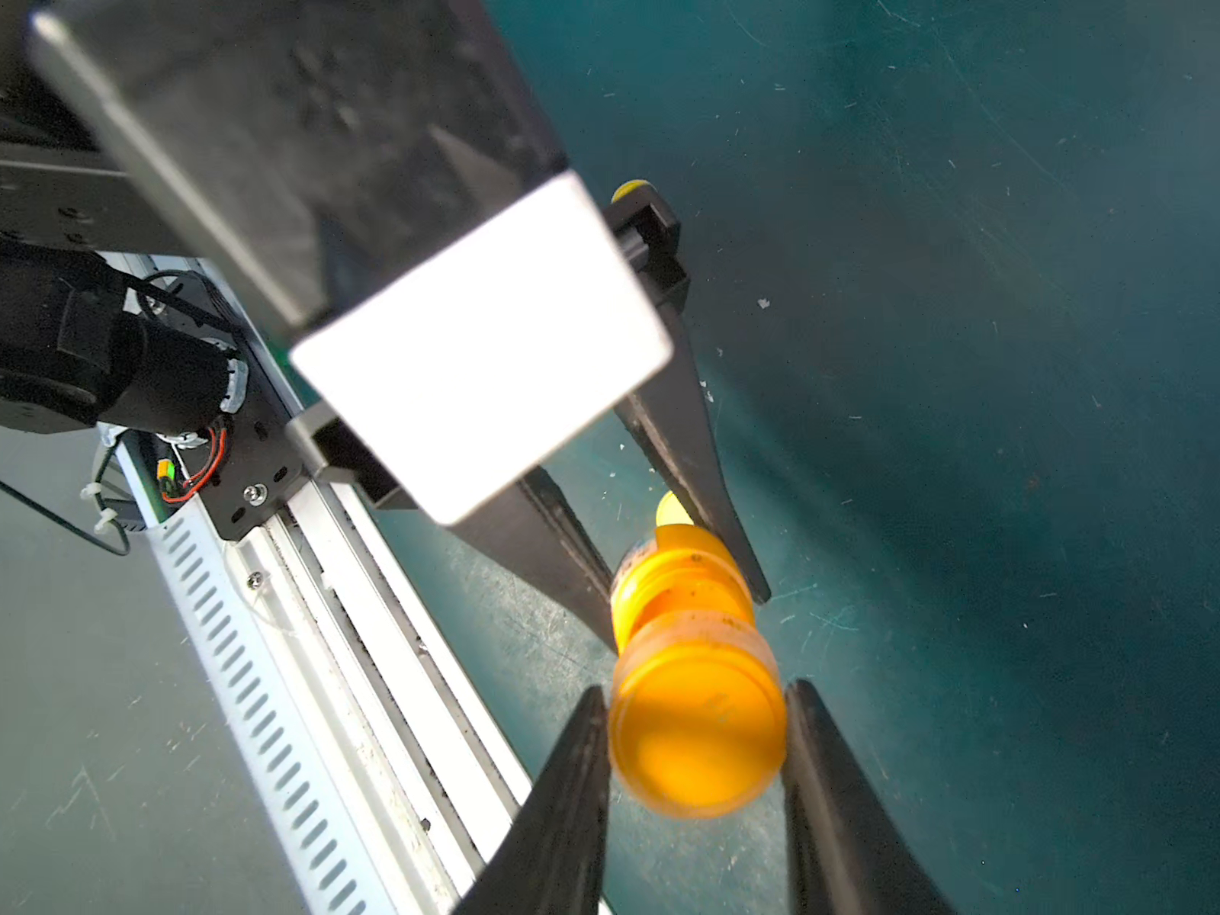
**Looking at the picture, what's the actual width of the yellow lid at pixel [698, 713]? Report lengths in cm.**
3.0 centimeters

